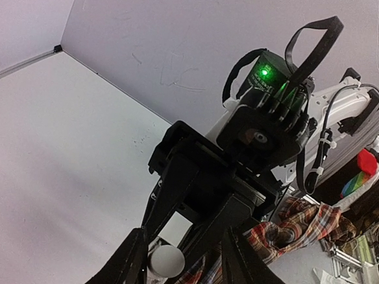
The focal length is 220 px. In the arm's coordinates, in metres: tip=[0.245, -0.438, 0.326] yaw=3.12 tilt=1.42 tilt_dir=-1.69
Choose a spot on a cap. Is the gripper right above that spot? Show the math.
Cap: at (166, 259)
Where the gripper would land: (172, 247)
Offset right in the picture ≈ -0.002 m
Offset up in the picture ≈ -0.007 m
Picture right, in the arm's axes = (cos(yaw), sin(yaw)) = (cos(3.12), sin(3.12)) = (-1.000, 0.022)
Picture up, in the arm's axes = (-sin(yaw), cos(yaw)) = (-0.022, -1.000)
Move = offset right × picture right + offset up × picture up = -0.002 × (-1.000, 0.022) + (-0.007) × (-0.022, -1.000) = (0.002, 0.007) m
Goal = tip + move = (0.245, -0.438) + (0.002, 0.007) = (0.247, -0.431) m
Distance to move = √(0.002² + 0.007²) = 0.007 m
Lined up (within 0.02 m)? 0.007 < 0.02, so yes
